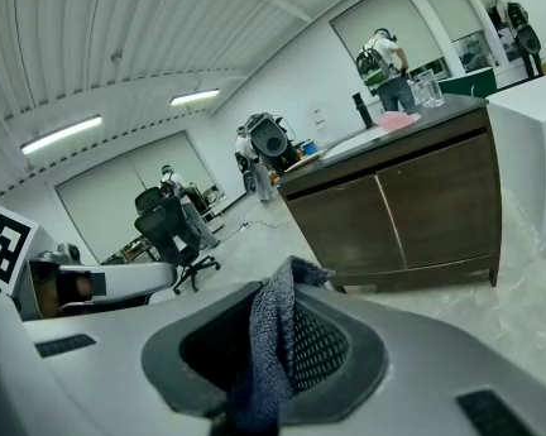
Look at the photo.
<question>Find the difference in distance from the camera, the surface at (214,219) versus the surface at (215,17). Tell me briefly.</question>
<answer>Approximately 2.70 m.</answer>
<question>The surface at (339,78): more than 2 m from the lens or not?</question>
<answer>Yep.</answer>
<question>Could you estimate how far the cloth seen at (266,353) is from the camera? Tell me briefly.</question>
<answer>The cloth seen at (266,353) sits about 0.09 m away.</answer>
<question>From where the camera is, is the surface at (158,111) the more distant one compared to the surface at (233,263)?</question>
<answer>Yep.</answer>
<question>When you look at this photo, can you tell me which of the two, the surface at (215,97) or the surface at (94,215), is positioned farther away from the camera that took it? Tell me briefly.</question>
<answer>The surface at (215,97) is further away.</answer>
